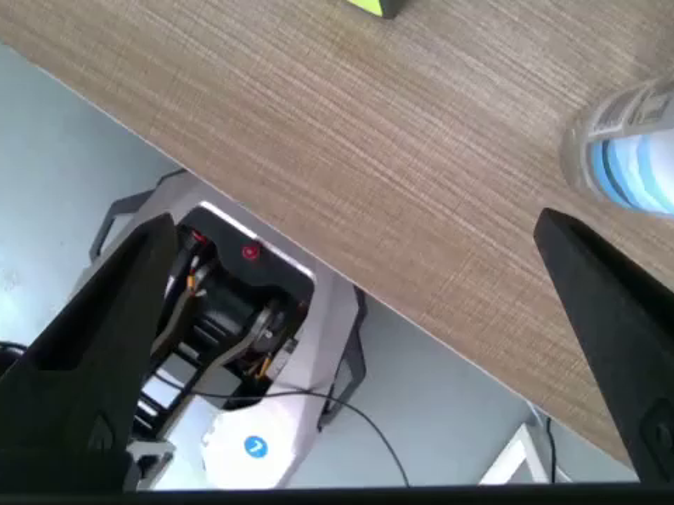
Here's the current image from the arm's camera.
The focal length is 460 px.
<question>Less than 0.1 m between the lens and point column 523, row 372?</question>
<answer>no</answer>
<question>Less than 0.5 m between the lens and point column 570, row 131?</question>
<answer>yes</answer>
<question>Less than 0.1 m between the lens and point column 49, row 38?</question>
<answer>no</answer>
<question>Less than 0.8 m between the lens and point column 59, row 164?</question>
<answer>no</answer>
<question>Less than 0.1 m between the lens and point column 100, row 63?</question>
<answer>no</answer>
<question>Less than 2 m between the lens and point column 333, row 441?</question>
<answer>yes</answer>
